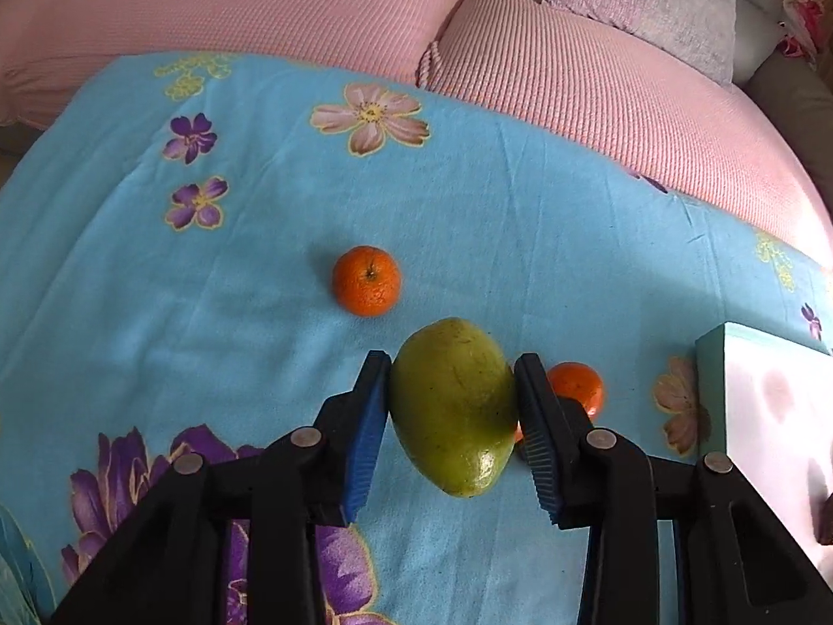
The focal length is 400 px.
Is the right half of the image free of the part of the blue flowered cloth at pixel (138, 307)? Yes
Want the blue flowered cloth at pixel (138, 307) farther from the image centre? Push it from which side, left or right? Right
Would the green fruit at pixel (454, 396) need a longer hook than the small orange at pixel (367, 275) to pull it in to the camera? No
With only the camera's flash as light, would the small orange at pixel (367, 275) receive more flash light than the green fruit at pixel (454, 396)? No
